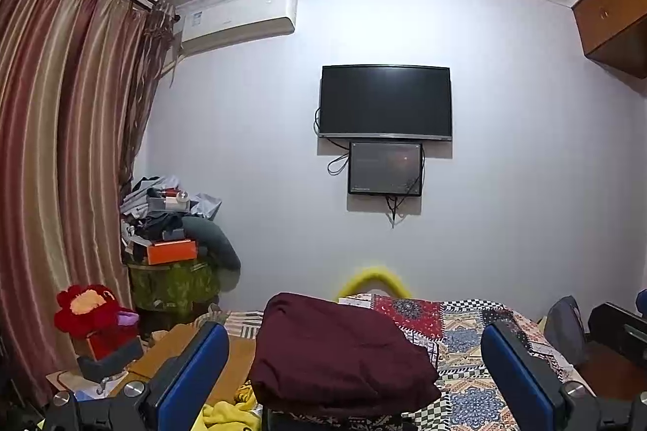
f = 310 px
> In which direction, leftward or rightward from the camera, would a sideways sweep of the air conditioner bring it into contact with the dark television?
rightward
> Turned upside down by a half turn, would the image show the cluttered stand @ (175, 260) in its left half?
no
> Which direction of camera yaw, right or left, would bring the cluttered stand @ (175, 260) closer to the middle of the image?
left
